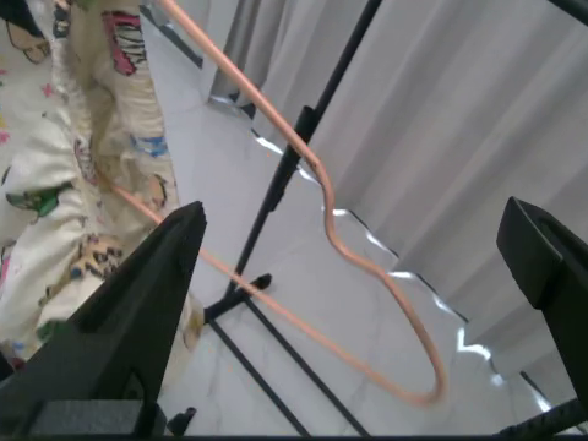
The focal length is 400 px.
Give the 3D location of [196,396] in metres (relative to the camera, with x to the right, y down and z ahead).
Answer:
(-0.259, 0.470, 1.075)

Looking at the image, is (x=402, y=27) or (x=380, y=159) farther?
(x=380, y=159)

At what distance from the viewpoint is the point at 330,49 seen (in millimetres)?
1564

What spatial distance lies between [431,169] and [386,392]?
2.660ft

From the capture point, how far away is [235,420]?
3.496 feet

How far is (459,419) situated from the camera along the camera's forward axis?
1.313m

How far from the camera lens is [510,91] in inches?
46.47

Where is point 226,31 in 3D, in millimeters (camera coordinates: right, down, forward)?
(-300, -846, 1779)

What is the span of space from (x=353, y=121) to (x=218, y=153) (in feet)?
1.984

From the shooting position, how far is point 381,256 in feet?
5.583

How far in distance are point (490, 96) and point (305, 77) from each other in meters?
0.778

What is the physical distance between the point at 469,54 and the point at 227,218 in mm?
1025

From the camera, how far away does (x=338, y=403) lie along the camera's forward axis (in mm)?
1189

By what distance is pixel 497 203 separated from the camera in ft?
4.351

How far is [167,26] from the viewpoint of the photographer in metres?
2.229

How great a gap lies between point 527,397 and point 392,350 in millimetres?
599

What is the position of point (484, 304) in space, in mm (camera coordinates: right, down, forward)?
(753, 331, 1504)

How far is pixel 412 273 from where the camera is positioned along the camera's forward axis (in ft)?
5.494

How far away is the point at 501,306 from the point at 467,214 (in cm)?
36.8

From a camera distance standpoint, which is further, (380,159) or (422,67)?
(380,159)

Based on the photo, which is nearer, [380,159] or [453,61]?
[453,61]
